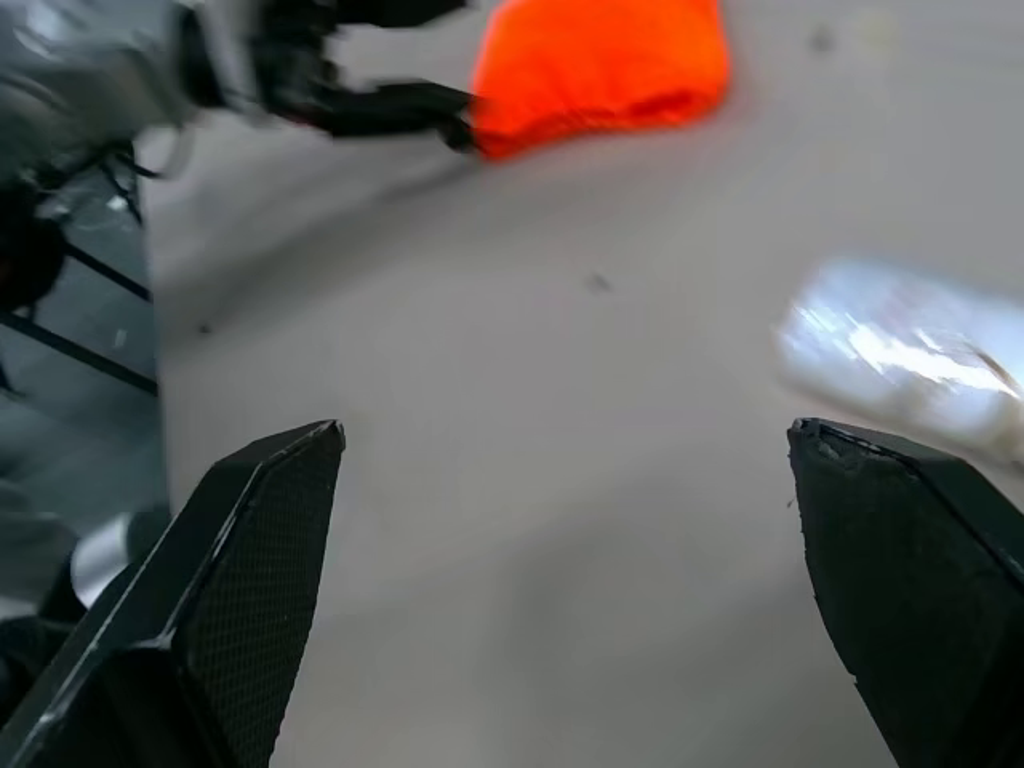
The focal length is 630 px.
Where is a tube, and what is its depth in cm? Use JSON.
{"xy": [914, 359], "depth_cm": 15.9}
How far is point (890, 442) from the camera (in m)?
0.082
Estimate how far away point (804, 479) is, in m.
0.094
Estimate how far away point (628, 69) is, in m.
0.317
